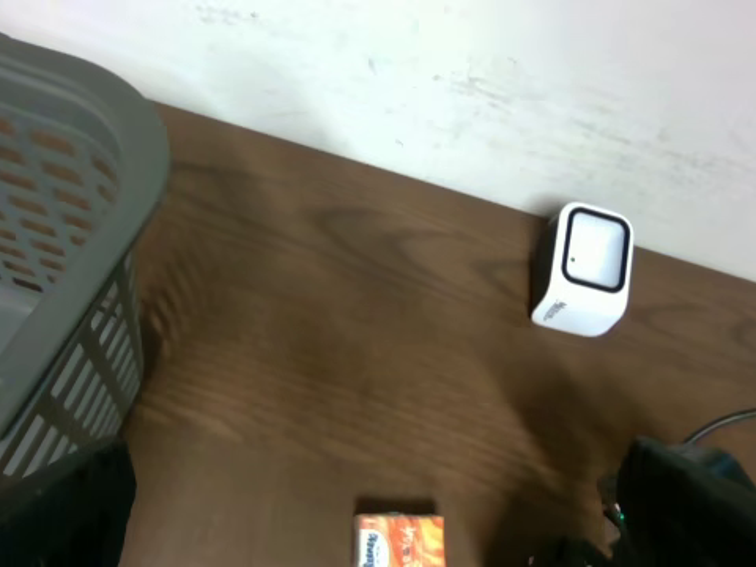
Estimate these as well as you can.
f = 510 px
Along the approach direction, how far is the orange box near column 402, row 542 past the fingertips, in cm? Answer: Approx. 20.1cm.
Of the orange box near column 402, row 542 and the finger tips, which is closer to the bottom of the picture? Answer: The orange box near column 402, row 542.
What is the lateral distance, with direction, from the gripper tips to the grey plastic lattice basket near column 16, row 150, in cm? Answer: Left 20.4cm.
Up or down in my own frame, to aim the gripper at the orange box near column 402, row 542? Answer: Down.
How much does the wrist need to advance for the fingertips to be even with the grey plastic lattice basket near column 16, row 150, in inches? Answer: Approx. 8.8in.
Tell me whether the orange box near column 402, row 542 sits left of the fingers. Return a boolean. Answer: False
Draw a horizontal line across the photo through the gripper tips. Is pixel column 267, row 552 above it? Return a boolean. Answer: False.
